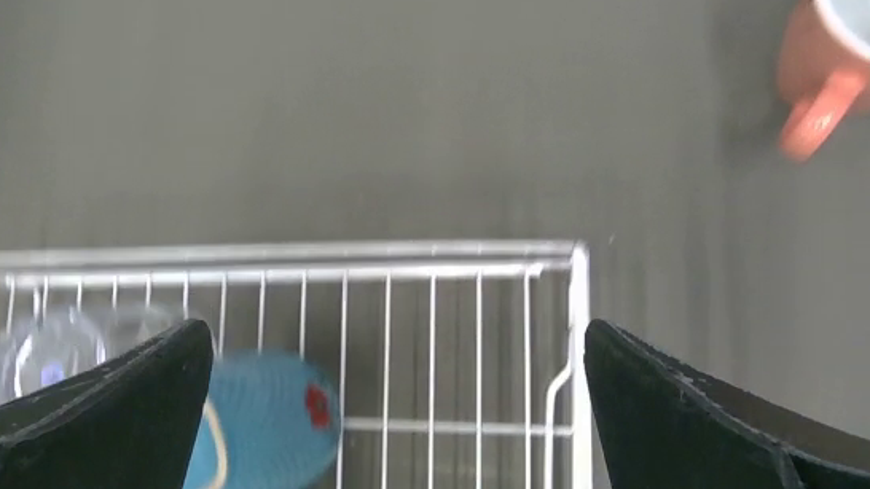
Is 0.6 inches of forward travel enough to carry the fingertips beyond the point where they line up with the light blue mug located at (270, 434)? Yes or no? no
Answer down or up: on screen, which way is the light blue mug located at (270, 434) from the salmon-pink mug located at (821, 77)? down
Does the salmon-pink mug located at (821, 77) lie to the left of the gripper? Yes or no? no
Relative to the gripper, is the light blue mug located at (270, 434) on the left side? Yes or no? yes
